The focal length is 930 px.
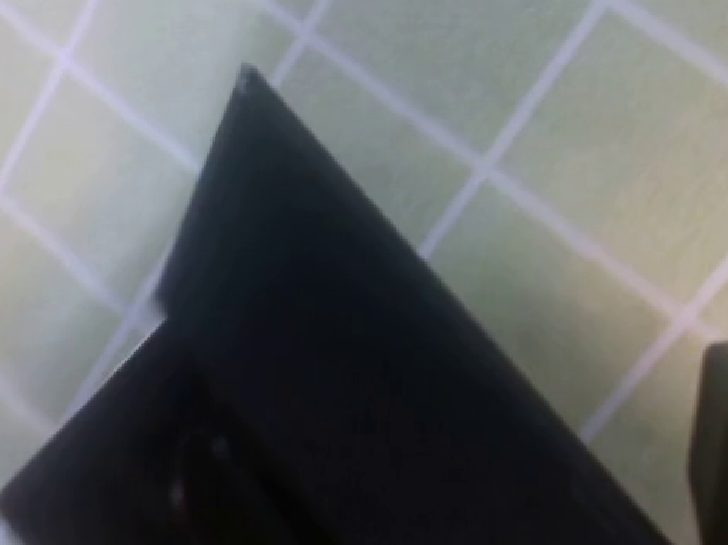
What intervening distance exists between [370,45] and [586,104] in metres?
0.045

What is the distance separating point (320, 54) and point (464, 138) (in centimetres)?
3.5

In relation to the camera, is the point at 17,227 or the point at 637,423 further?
the point at 17,227

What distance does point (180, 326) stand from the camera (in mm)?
181

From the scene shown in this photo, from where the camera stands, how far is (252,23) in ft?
0.645

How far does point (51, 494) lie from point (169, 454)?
0.101ft

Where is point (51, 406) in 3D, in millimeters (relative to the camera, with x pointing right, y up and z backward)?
(-76, -33, -235)

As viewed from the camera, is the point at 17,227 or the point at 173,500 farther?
the point at 17,227

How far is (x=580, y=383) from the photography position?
0.179 metres

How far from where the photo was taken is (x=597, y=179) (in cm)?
17.2

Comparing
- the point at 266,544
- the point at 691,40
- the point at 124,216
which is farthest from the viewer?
the point at 124,216

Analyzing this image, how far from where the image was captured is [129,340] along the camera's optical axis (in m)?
0.221

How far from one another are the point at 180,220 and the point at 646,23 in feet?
0.349

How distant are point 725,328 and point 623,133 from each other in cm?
4.0

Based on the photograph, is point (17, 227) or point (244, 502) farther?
point (17, 227)

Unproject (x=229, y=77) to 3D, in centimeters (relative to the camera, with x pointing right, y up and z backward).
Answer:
(-2.8, 4.1, -20.1)

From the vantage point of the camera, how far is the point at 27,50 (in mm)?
221

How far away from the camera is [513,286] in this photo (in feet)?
0.595

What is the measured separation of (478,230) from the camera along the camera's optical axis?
18.3 centimetres

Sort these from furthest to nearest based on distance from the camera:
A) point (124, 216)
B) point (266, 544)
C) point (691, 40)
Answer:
point (124, 216) > point (266, 544) > point (691, 40)

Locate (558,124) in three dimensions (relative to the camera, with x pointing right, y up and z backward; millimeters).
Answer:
(36, 28, -174)

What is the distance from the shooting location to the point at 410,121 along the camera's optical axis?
0.186 m
